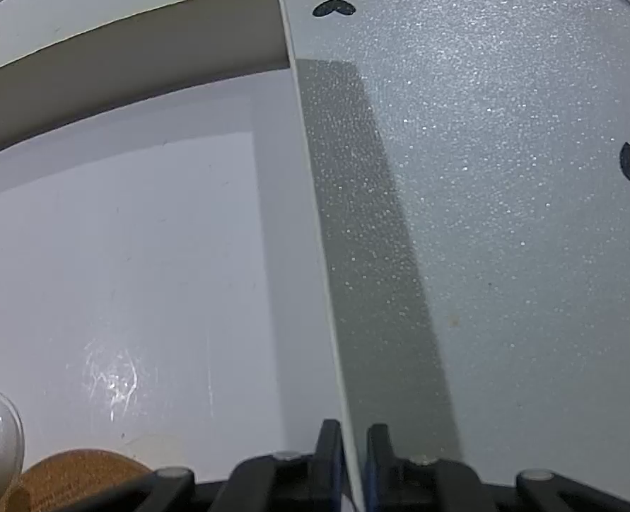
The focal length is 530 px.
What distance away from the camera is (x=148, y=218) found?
233 millimetres

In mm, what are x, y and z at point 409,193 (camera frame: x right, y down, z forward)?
(39, -27, 219)

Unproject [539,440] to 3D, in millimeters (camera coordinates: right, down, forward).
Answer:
(73, 60, 154)

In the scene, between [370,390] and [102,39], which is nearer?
[370,390]

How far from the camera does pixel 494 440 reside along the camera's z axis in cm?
15.7

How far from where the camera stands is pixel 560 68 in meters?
0.26

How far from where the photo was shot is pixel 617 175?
0.21 m

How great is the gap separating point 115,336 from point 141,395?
0.099ft

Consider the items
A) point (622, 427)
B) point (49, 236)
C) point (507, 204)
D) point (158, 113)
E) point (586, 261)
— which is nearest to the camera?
point (622, 427)

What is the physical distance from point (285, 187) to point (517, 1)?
212 millimetres

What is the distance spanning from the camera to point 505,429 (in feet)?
0.52

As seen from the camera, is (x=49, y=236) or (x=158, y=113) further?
(x=158, y=113)

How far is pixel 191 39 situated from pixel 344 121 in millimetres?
101

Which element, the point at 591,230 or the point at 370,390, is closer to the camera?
the point at 370,390

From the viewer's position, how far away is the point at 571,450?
15.0 centimetres

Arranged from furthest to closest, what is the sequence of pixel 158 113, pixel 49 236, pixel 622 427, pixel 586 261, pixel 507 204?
pixel 158 113 > pixel 49 236 > pixel 507 204 > pixel 586 261 > pixel 622 427

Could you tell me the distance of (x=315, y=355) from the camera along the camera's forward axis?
0.18 m

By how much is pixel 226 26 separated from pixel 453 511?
264mm

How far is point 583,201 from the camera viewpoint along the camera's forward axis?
0.20m

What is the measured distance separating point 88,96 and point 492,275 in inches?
9.68

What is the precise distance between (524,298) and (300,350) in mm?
85

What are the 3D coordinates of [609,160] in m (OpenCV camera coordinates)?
(0.136, -0.047, 0.215)

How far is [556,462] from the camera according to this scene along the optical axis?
0.15m
